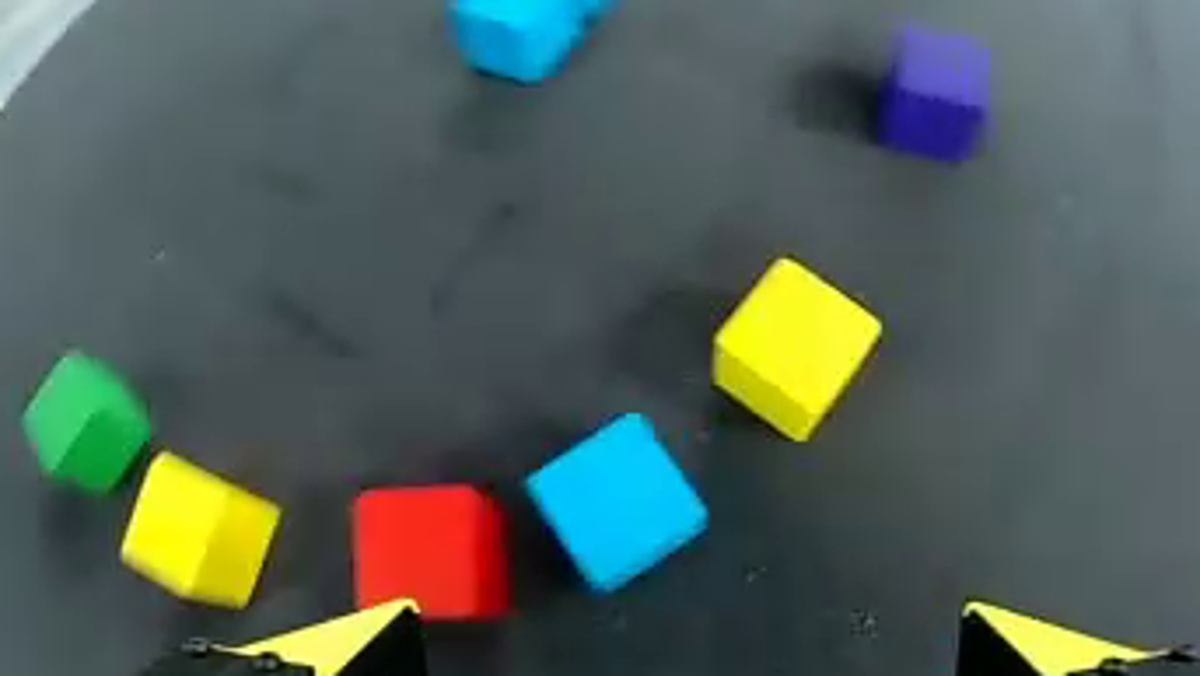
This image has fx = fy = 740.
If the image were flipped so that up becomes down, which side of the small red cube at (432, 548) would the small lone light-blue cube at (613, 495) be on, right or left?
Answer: right
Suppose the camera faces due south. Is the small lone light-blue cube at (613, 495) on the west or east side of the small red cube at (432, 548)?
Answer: west
